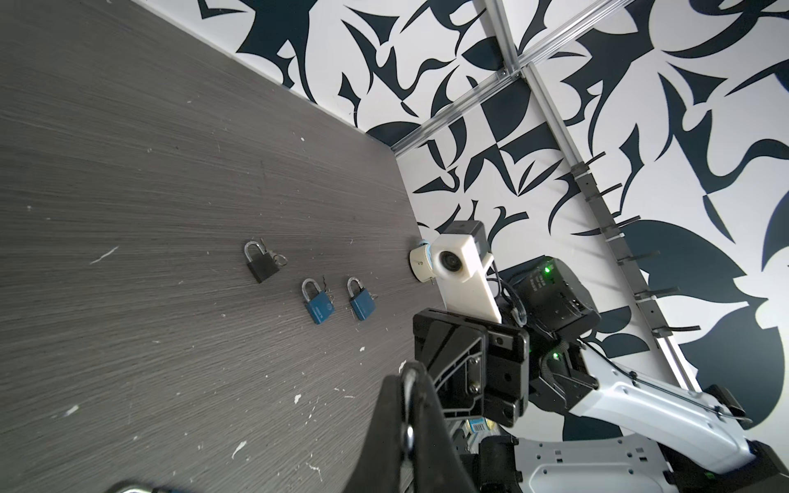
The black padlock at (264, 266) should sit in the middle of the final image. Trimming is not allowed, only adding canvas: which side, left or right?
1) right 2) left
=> 2
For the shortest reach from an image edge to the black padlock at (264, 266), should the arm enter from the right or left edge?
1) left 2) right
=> 1
